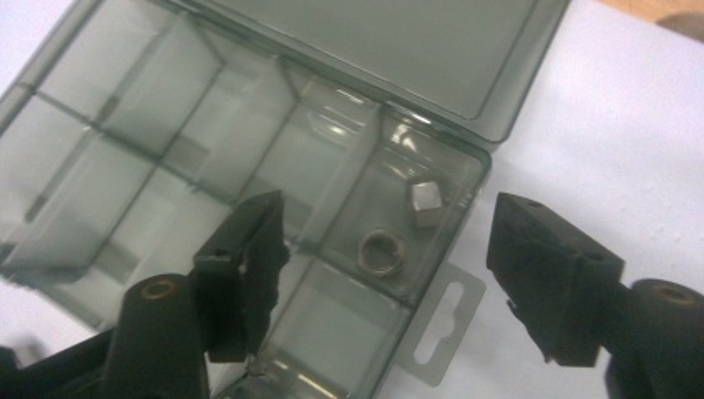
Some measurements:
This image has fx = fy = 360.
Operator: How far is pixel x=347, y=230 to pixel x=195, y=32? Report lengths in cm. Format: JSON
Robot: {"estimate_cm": 11.6}
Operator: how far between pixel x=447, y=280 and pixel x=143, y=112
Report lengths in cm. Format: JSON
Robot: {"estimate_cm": 15.9}
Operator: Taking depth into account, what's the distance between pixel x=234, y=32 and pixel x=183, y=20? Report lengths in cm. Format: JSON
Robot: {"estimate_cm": 2.4}
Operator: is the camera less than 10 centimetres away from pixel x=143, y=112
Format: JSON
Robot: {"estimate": false}
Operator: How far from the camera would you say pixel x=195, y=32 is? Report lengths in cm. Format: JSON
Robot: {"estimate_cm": 16.6}
